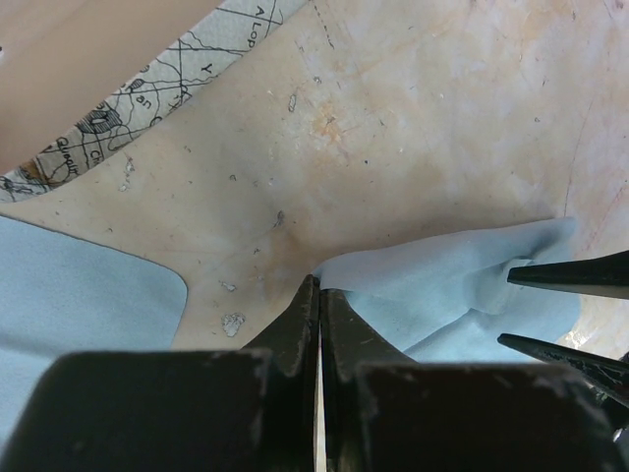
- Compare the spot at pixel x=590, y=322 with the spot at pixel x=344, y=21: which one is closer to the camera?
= spot at pixel x=344, y=21
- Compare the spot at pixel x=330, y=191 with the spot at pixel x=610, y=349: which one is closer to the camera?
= spot at pixel x=330, y=191
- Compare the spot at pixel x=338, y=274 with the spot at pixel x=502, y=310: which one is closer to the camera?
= spot at pixel x=338, y=274
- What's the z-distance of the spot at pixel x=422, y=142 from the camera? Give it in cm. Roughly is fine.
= 16
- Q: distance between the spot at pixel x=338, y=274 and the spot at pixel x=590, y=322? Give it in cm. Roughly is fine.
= 16
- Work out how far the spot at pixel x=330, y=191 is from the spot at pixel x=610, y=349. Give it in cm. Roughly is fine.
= 20
